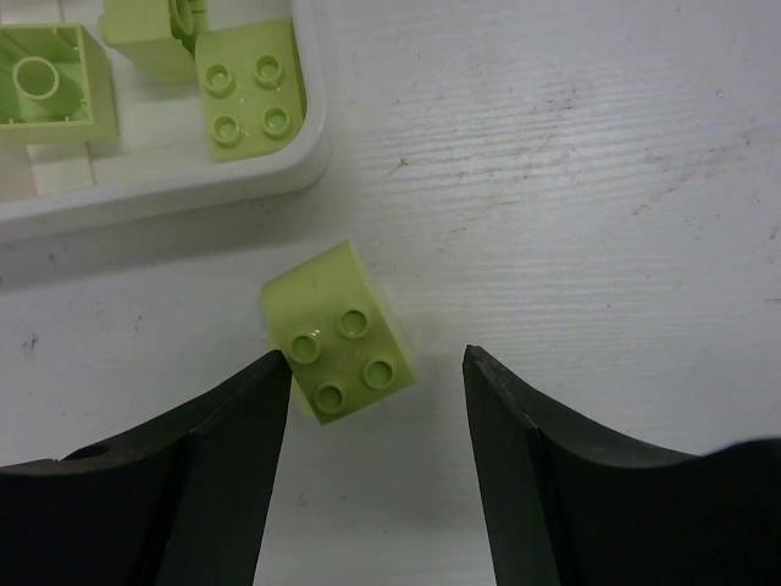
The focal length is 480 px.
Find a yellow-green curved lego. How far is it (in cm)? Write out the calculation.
Pixel: (334, 330)
Edge pixels: (299, 265), (374, 402)
Span in the image = sqrt((374 - 299)^2 + (402 - 265)^2) = 156 px
True span: about 4.6 cm
Depth = focal length * true span / span in the image = 480 * 4.6 / 156 = 14.2 cm
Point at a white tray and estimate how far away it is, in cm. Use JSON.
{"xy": [39, 182], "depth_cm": 17.1}
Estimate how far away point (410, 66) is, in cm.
17.0
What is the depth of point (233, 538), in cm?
9.7
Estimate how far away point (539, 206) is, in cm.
17.1
